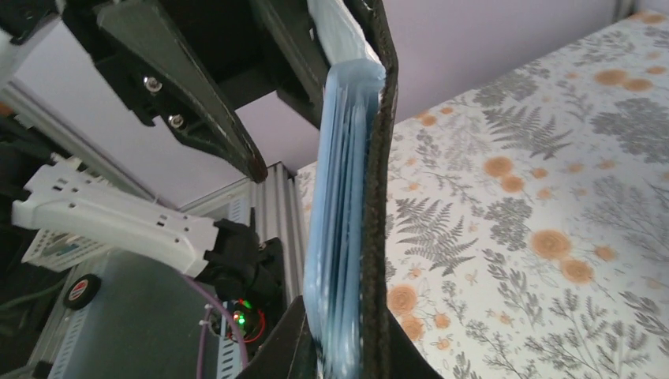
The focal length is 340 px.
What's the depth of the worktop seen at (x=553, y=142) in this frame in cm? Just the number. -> 50.1
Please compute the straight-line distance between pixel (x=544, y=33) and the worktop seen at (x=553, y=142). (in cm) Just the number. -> 27.8
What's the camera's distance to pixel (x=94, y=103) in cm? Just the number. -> 59.4
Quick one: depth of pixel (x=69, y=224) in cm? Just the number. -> 35.4
